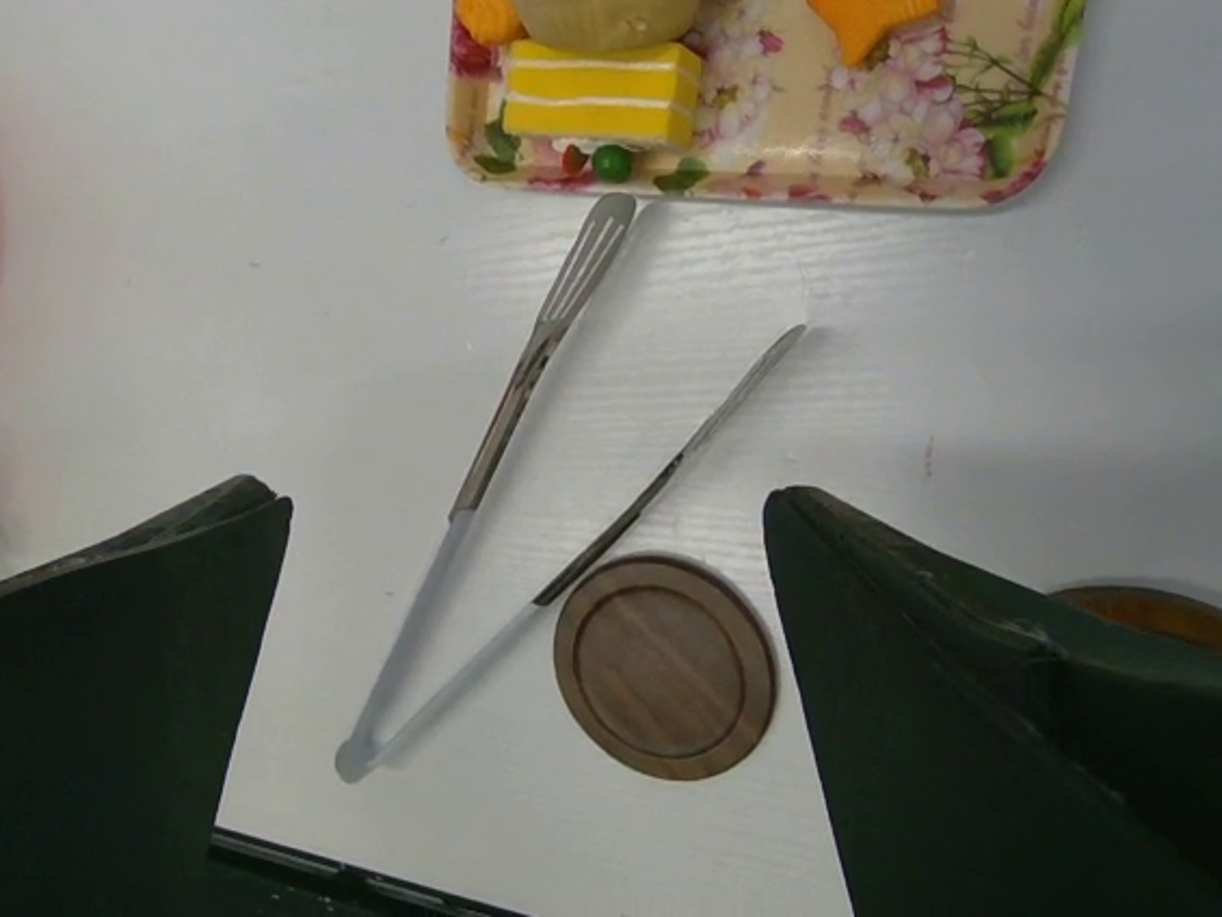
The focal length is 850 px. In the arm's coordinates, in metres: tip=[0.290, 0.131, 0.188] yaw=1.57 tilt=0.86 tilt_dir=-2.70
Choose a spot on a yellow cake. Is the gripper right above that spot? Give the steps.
Yellow cake: at (632, 100)
Where the gripper would land: (748, 393)
Error right in the image ≈ -0.037 m
Error up in the image ≈ 0.100 m
Image right, in the arm's axes = (cos(yaw), sin(yaw)) = (cos(1.57), sin(1.57)) = (0.001, 1.000)
Image up, in the arm's axes = (-sin(yaw), cos(yaw)) = (-1.000, 0.001)
Move = error right × image right + error up × image up = -0.037 × (0.001, 1.000) + 0.100 × (-1.000, 0.001) = (-0.100, -0.037) m
Target = tip + move = (0.290, 0.131) + (-0.100, -0.037) = (0.190, 0.094) m
Distance to move = √((-0.100)² + (-0.037)²) = 0.107 m
Lined up (within 0.02 m)? 0.107 ≥ 0.02, so no
